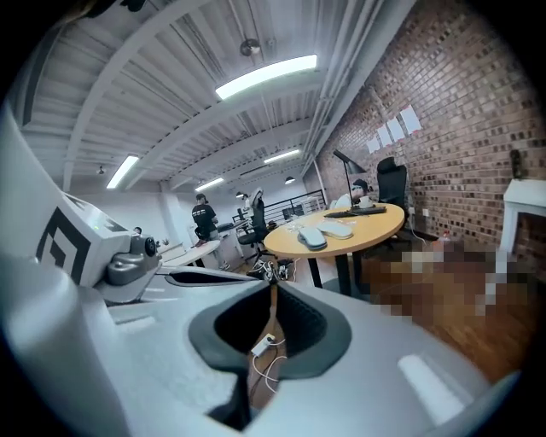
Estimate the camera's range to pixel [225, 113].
1.76m.
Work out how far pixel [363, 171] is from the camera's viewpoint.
0.83m.
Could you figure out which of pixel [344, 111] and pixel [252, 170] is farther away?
Pixel [252, 170].
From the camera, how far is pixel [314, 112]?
2.79m.
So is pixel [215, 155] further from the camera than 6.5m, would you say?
Nope.
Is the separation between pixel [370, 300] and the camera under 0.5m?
Nope.
